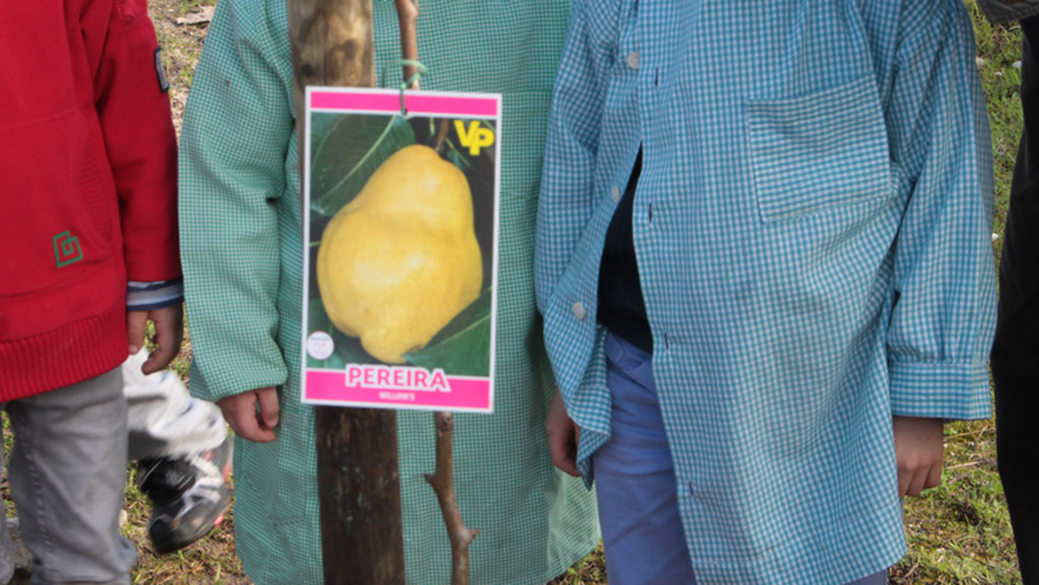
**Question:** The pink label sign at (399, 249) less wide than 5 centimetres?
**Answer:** No.

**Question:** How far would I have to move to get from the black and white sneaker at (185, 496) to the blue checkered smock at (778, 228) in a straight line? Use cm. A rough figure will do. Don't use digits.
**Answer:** Eighty-six centimetres.

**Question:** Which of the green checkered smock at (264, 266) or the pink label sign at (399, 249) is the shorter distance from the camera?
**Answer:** The pink label sign.

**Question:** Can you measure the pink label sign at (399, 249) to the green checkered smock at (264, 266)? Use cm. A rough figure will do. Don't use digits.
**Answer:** Forty-seven centimetres.

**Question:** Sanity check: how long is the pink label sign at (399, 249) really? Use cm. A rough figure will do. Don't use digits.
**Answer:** Twenty centimetres.

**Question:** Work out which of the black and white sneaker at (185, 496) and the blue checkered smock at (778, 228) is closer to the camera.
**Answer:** The blue checkered smock.

